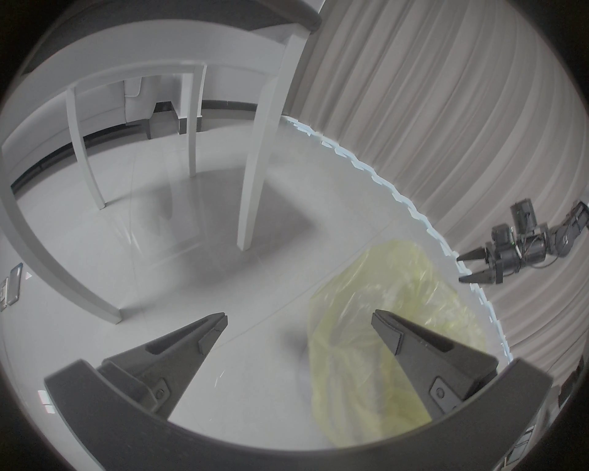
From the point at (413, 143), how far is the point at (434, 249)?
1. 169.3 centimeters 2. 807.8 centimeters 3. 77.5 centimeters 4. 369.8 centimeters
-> 3
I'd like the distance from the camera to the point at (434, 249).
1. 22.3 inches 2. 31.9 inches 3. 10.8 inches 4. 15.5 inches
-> 2
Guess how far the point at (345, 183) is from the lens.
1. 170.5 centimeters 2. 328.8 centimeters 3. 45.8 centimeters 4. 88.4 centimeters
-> 4
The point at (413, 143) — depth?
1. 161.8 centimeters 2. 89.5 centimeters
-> 2
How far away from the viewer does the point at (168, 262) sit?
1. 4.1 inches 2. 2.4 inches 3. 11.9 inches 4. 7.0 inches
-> 3
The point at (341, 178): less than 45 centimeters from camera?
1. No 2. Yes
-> 1
